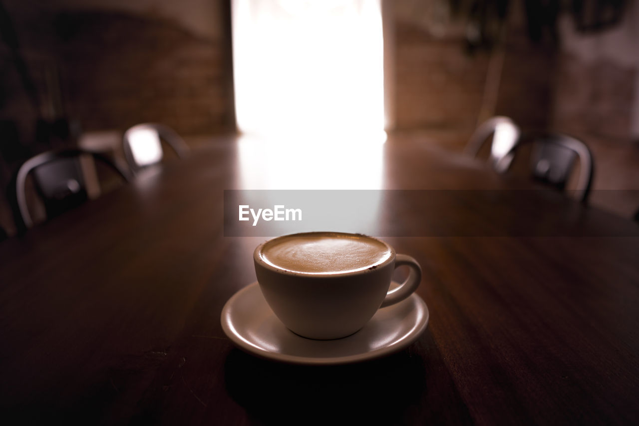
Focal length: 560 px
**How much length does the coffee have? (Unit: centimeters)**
10.2

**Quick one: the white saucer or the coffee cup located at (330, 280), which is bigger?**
white saucer

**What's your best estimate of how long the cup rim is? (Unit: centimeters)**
10.4

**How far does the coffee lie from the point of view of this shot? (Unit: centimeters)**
43.7

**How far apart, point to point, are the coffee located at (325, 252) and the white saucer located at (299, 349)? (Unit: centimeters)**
8.0

